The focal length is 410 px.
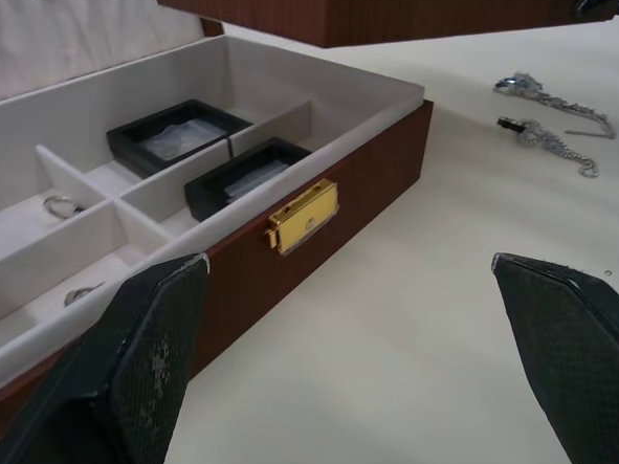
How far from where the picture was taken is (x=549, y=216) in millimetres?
223

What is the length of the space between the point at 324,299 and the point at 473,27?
0.417 feet

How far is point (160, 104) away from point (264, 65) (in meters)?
0.07

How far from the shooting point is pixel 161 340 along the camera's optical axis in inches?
2.83

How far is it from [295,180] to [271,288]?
1.79 inches

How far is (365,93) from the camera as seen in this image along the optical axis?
23.8cm

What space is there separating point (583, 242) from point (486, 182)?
0.213ft

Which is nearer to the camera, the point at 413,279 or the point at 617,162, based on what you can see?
the point at 413,279

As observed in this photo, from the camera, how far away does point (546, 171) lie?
0.844 feet

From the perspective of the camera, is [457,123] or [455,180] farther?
[457,123]

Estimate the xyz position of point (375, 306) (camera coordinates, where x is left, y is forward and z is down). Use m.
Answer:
(-0.029, 0.181, 0.032)

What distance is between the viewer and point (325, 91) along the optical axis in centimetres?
25.6

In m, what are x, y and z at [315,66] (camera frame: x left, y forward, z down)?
(-0.004, 0.253, -0.102)

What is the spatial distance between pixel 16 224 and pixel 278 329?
0.508 ft

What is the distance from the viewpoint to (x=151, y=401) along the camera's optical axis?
2.65 inches

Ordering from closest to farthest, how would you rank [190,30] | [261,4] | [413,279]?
[261,4] < [413,279] < [190,30]

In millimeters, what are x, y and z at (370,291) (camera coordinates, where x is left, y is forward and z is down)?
(-28, 187, 27)

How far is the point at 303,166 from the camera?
0.16 metres

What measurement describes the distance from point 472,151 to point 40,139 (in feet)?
0.87

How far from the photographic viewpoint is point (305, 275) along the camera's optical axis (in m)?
0.19

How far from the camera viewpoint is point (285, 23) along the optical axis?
0.13 meters

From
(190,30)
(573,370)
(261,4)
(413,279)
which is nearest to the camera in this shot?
(573,370)

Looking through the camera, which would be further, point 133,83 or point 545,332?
point 133,83
